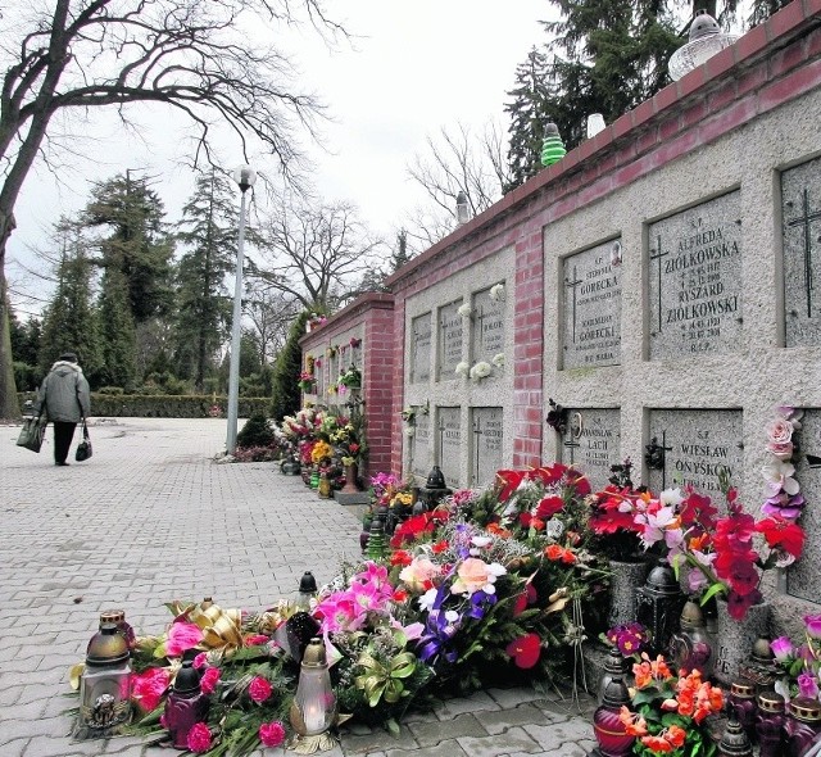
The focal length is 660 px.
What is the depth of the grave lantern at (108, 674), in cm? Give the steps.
Edges: (106, 612), (104, 734)
Actual size ≈ 42.1 cm
Apparent size = √((106 - 104)² + (734 - 612)²) = 122 px
Distance from the camera = focal length × actual size / apparent size = 660 × 42.1 / 122 = 227.8 cm
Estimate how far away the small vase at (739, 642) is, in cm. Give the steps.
Edges: (726, 603), (722, 683)
Actual size ≈ 25.4 cm
Apparent size = √((726 - 722)² + (683 - 603)²) = 80 px
Distance from the camera = focal length × actual size / apparent size = 660 × 25.4 / 80 = 209.6 cm
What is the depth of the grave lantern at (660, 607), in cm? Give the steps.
Edges: (668, 565), (650, 647)
Actual size ≈ 28.7 cm
Apparent size = √((668 - 650)² + (647 - 565)²) = 84 px
Distance from the camera = focal length × actual size / apparent size = 660 × 28.7 / 84 = 225.5 cm
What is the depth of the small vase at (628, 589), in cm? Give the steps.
Edges: (627, 562), (626, 625)
Actual size ≈ 24.2 cm
Apparent size = √((627 - 626)² + (625 - 562)²) = 63 px
Distance from the camera = focal length × actual size / apparent size = 660 × 24.2 / 63 = 253.5 cm
